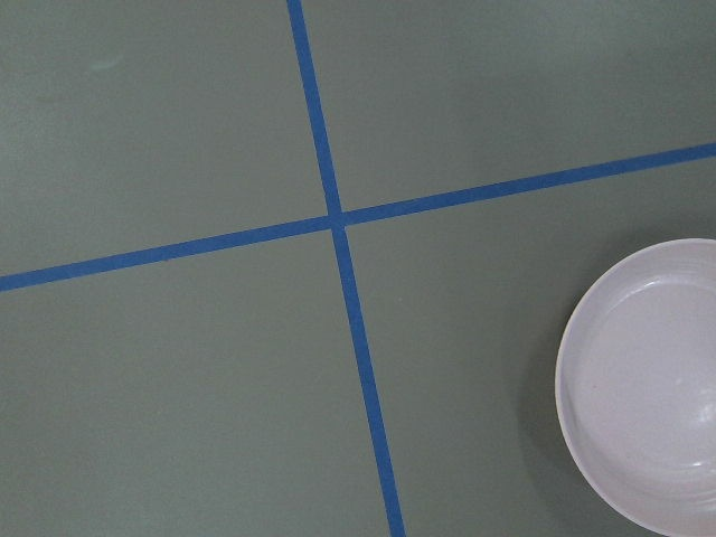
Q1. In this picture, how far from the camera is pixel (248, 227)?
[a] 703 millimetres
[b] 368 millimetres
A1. [b] 368 millimetres

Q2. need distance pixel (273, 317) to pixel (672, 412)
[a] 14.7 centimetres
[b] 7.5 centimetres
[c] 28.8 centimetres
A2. [c] 28.8 centimetres

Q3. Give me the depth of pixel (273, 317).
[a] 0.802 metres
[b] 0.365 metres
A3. [b] 0.365 metres

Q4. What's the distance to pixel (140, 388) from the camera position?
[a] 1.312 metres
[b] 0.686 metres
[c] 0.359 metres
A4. [c] 0.359 metres

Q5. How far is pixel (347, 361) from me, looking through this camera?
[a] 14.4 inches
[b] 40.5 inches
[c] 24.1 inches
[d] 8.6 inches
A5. [a] 14.4 inches

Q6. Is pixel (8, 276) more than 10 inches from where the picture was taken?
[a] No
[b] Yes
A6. [b] Yes

